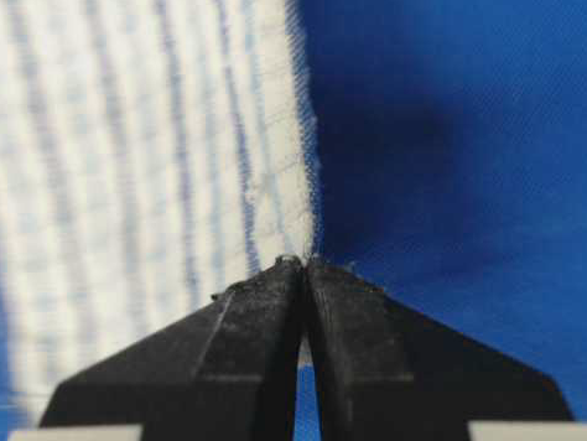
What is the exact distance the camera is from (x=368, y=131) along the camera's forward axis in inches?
9.89

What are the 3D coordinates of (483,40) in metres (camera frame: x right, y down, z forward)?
(0.059, -0.056, 0.252)

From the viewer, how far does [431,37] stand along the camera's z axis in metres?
0.253

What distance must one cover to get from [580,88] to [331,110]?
0.076 metres

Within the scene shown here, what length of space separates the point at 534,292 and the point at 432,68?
76mm

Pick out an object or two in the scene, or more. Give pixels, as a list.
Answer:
- towel (120,122)

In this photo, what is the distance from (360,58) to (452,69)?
0.094ft

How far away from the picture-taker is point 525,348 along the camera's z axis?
236 mm

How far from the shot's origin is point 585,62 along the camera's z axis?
0.810 ft

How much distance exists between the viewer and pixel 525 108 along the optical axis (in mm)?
247

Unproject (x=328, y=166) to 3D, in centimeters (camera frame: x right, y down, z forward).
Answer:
(1.1, -1.7, 25.1)

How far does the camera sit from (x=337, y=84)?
254mm

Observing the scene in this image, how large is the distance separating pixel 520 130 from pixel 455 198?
2.9 cm

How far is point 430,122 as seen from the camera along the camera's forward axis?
0.819 feet

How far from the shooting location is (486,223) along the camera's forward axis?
244 millimetres
